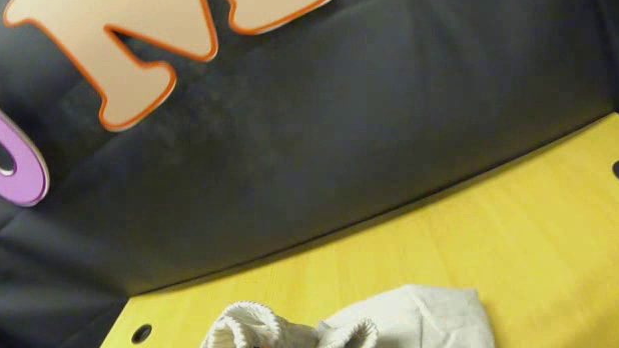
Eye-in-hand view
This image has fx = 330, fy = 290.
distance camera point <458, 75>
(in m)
0.44 meters.
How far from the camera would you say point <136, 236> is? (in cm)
Looks like 55 centimeters.
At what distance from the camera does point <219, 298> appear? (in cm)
Maybe 60 centimeters.
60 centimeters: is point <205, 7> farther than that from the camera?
No.
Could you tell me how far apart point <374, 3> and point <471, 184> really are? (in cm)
My estimate is 41 centimeters.
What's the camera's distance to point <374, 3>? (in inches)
It's roughly 15 inches from the lens.
